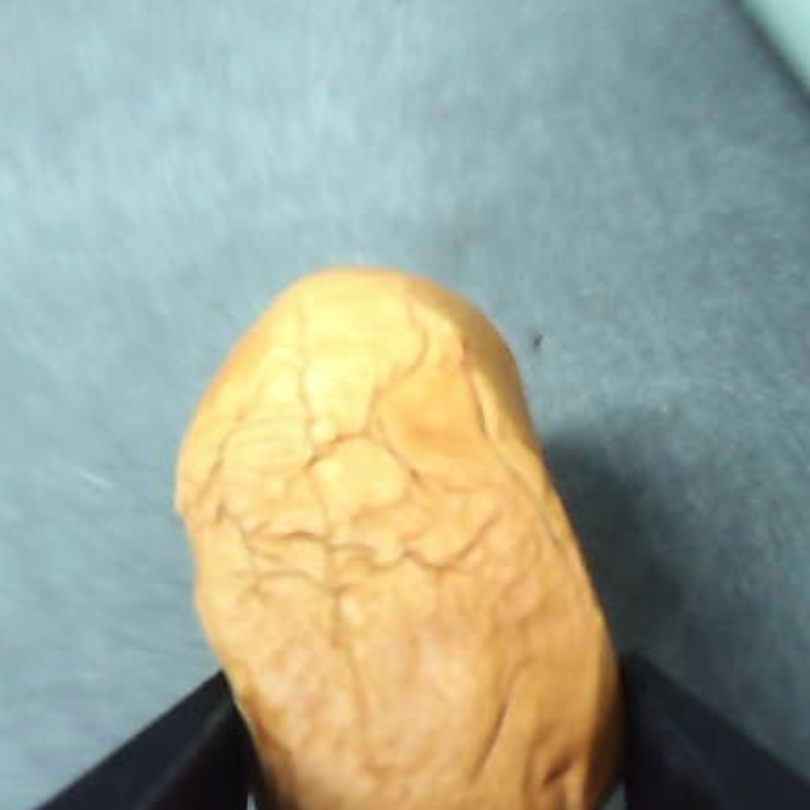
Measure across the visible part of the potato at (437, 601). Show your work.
Physical span ≈ 4.3 cm
Edge pixels: (224, 667), (581, 558)
Span in pixels = √((581 − 224)² + (667 − 558)²) = 373 px
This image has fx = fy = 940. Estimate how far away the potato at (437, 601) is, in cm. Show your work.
Distance = focal length × physical span ÷ span in pixels = 940 × 4.3 ÷ 373 = 10.8 cm
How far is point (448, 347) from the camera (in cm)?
11.9
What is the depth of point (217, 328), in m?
0.21
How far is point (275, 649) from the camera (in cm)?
10.7
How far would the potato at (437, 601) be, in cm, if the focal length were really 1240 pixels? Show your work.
Distance = focal length × physical span ÷ span in pixels = 1240 × 4.3 ÷ 373 = 14.3 cm
